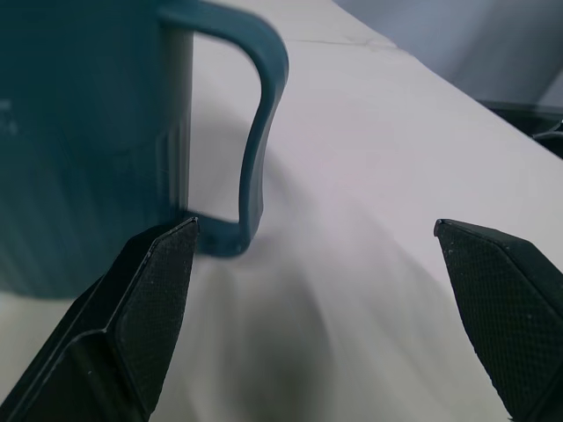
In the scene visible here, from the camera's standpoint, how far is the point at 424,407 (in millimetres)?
110

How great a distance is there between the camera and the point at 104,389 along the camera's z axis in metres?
0.06

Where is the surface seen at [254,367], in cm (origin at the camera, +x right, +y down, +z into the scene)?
(-0.7, 5.2, 11.4)

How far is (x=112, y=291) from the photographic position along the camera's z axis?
0.06 metres

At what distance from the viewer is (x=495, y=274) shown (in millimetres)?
75

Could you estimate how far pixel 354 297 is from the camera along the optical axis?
13.9cm

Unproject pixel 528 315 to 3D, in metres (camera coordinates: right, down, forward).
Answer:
(0.047, 0.020, 0.064)

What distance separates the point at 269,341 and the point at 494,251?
7.8cm

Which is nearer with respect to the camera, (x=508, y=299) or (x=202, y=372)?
(x=508, y=299)

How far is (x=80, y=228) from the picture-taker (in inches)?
3.82

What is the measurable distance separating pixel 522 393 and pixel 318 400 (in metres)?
0.06

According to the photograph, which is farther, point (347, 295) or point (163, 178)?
point (347, 295)

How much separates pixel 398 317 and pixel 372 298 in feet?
0.04

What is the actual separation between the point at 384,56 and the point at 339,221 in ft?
0.98

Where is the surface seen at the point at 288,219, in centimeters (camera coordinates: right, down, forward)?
(0.6, 0.4, 16.4)

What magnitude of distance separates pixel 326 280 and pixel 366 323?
2.3 centimetres

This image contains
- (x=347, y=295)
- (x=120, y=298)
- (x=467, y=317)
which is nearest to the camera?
(x=120, y=298)

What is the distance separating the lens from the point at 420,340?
12.9 cm

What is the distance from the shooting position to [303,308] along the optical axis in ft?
0.43

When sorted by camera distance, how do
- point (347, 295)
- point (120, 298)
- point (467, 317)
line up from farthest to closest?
point (347, 295), point (467, 317), point (120, 298)

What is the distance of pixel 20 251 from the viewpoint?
0.10 meters

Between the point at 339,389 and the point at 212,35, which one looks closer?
the point at 212,35

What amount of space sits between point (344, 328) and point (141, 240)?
8.4cm
